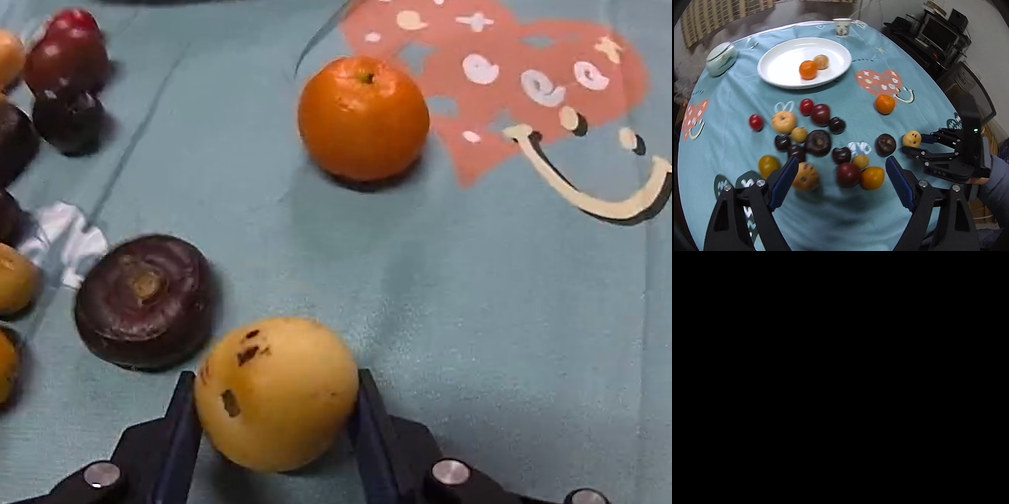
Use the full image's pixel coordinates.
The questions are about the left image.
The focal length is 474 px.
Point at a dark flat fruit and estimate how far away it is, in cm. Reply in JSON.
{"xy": [144, 301], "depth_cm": 12.8}
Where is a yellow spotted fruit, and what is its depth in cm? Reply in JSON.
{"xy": [276, 393], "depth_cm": 9.4}
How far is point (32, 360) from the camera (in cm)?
14.3
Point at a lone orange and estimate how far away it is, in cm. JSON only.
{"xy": [361, 117], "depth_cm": 13.8}
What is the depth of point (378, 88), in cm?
13.9
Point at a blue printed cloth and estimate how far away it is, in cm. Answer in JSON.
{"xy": [592, 301], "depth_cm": 12.9}
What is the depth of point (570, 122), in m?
0.163
